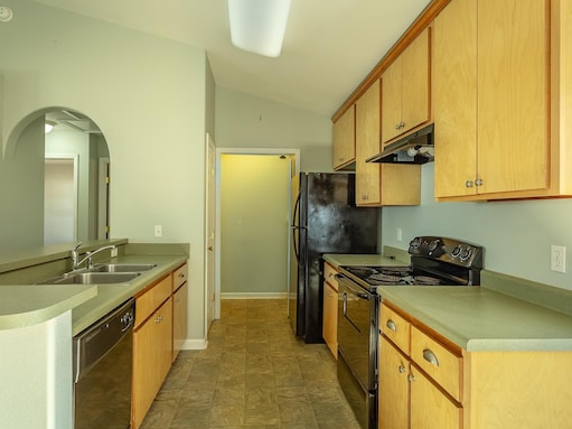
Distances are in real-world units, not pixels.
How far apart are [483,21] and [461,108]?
1.13 ft

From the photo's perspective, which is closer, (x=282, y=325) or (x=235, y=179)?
(x=282, y=325)

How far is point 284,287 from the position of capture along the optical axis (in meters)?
5.56

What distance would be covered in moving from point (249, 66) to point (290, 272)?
7.08ft

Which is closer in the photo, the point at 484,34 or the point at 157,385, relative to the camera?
the point at 484,34

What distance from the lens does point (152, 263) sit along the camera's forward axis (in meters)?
2.87

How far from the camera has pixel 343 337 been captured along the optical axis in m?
2.60

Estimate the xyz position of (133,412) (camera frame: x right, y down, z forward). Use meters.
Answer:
(-0.80, 1.05, 1.97)

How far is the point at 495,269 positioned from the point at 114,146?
10.4 ft

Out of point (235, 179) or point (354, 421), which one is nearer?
point (354, 421)

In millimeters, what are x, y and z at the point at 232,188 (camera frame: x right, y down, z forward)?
(-784, -373, 5522)

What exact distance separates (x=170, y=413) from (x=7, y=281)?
1.27 metres

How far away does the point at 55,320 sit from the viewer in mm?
1056

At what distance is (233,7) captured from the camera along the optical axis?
7.36 ft

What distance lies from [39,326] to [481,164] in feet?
5.47

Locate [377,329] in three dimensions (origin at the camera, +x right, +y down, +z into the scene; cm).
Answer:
(49, 62, 200)

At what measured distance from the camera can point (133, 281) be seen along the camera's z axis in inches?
77.5

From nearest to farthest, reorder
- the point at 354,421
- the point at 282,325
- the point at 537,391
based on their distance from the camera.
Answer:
the point at 537,391
the point at 354,421
the point at 282,325

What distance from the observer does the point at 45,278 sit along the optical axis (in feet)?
6.71

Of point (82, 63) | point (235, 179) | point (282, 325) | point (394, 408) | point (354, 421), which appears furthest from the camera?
point (235, 179)

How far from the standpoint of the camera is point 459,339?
1.20 meters

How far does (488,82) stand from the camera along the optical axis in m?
1.52

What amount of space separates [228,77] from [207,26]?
1.02 meters
